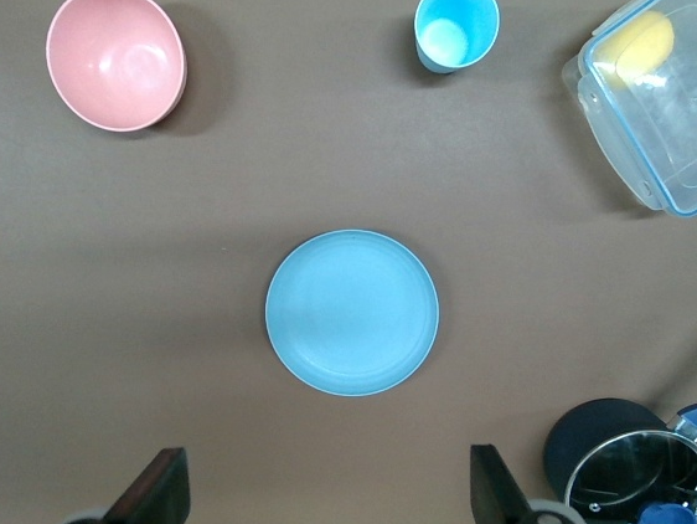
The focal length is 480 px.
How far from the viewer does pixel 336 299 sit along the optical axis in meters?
0.570

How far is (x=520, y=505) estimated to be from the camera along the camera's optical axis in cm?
11.1

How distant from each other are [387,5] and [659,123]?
302 millimetres

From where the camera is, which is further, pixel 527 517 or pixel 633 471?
pixel 633 471

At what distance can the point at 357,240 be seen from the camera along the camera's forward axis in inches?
21.86

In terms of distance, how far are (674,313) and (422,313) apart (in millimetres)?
301

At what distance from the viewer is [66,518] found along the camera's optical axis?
0.641 meters

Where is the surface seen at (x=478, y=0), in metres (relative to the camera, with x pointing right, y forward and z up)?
(0.123, 0.458, 0.248)

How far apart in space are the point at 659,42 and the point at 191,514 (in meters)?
0.766

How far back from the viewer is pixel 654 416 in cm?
54.8

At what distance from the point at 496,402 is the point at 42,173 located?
60.4 centimetres

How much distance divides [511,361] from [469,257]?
0.461 feet

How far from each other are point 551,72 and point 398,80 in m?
0.165

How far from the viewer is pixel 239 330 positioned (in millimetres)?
585

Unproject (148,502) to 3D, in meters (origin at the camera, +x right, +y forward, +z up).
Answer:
(-0.051, 0.121, -0.061)

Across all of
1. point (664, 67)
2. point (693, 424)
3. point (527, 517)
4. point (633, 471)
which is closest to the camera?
point (527, 517)

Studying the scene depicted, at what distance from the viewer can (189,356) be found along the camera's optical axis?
59.4cm

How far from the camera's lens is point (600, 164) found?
52.9cm

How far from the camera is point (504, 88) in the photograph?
0.521m

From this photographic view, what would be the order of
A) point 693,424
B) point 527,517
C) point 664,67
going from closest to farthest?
point 527,517 → point 664,67 → point 693,424

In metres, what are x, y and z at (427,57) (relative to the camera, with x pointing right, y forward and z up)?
(0.078, 0.478, 0.202)

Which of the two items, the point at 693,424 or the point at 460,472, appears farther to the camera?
the point at 460,472

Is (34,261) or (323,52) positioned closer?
(323,52)
